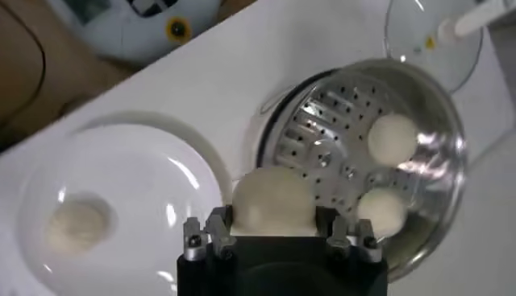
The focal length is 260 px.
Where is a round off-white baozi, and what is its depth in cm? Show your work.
Position in the image: (393, 132)
Endpoints: (392, 114), (392, 166)
Size in pixels = 166 − 114 = 52 px
Actual size ≈ 7.7 cm
Distance from the camera = focal length × actual size ÷ size in pixels = 260 × 7.7 ÷ 52 = 38.5 cm
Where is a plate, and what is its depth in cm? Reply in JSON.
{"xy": [126, 167], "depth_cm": 44.7}
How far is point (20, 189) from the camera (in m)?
0.408
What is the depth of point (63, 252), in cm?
42.8
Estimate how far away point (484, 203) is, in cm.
62.2
